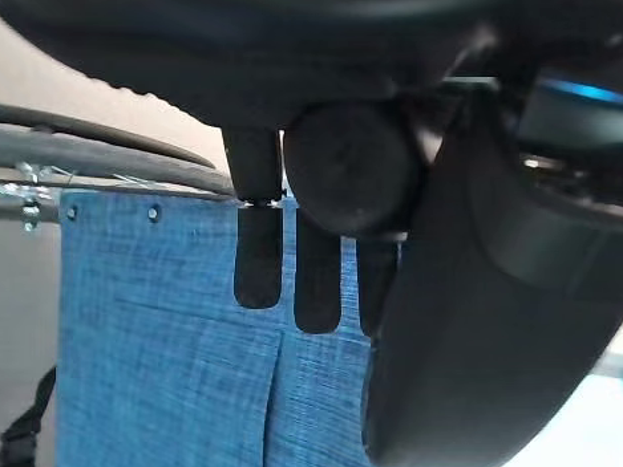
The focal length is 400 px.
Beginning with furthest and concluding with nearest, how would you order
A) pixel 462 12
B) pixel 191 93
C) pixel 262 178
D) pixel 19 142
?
pixel 19 142 → pixel 262 178 → pixel 191 93 → pixel 462 12

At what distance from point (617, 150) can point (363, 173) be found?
37 mm

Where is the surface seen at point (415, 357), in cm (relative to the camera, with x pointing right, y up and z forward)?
(1.8, -2.1, 6.6)

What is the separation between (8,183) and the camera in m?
0.23

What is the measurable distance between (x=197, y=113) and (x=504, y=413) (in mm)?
73

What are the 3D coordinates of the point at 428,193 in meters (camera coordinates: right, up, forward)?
(0.020, 0.007, 0.067)

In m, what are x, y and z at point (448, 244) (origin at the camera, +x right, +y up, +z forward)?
(0.021, -0.002, 0.060)

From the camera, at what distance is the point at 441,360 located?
0.06 m

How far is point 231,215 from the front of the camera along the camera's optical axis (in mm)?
206

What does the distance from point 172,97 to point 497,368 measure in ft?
0.21

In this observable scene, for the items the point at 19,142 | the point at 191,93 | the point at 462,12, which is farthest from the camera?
the point at 19,142

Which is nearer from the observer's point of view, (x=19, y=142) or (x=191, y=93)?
(x=191, y=93)

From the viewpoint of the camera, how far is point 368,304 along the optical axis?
132 millimetres

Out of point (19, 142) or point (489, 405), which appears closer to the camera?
point (489, 405)

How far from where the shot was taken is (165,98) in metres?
0.07

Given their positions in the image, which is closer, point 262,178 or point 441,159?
point 441,159

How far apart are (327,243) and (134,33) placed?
0.276 feet

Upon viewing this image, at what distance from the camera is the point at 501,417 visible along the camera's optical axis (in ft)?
0.20

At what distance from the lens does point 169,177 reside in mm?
249

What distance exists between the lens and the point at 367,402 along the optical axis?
8.2cm

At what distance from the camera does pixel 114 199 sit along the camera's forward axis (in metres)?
0.25

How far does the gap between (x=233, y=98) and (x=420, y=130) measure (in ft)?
0.10

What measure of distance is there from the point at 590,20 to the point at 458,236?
29mm
